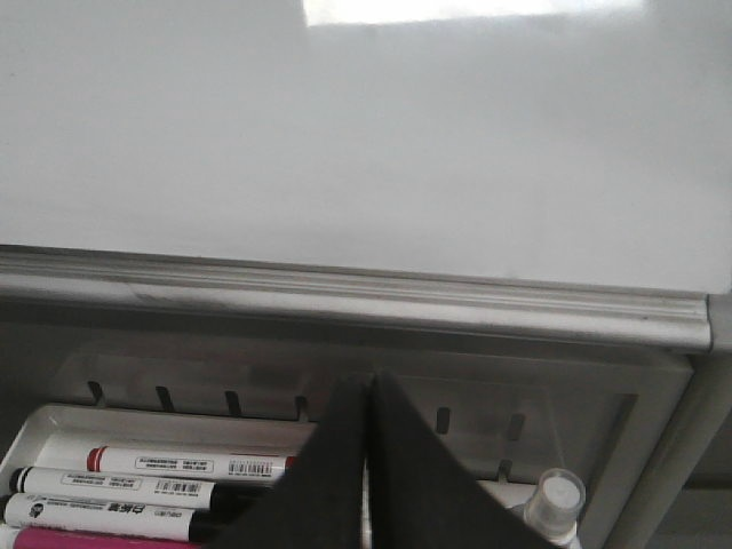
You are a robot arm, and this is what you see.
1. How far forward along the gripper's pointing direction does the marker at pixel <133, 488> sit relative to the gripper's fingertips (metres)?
0.15 metres.
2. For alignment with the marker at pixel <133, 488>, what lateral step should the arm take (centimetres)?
Left by 13 centimetres.
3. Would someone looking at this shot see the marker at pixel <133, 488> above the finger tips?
No.
